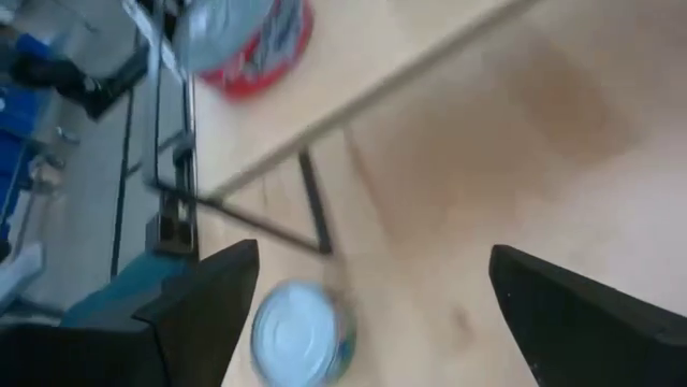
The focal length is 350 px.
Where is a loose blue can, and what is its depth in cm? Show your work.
Location: (302, 333)
Endpoints: (251, 333), (355, 333)
Size in pixels = 355 − 251 = 104 px
Real size ≈ 8.8 cm
Depth = focal length × real size ÷ size in pixels = 350 × 8.8 ÷ 104 = 29.6 cm
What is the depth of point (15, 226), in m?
2.79
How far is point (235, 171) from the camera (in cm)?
19.6
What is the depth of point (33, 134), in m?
3.03
